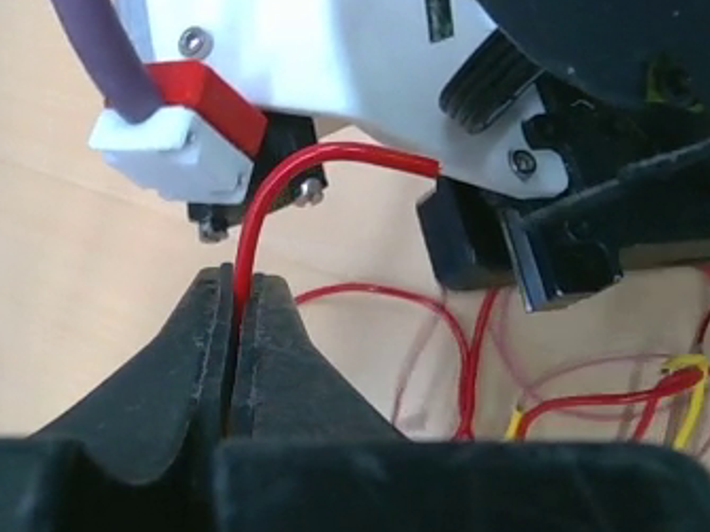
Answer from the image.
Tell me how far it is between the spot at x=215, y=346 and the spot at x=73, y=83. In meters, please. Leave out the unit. 0.266
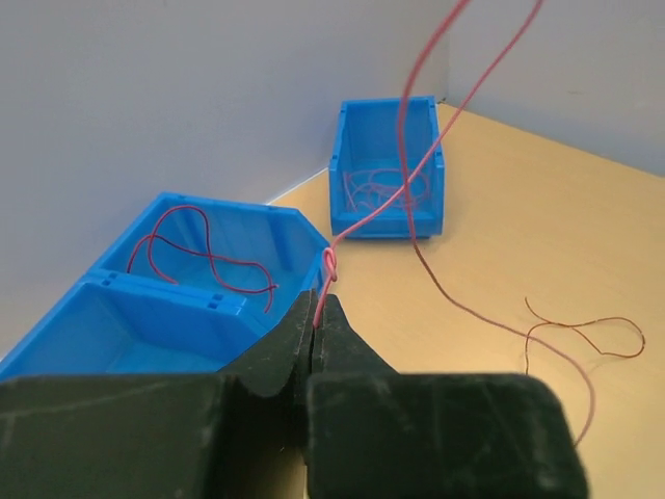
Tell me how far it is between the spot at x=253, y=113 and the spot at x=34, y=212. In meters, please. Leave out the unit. 0.306
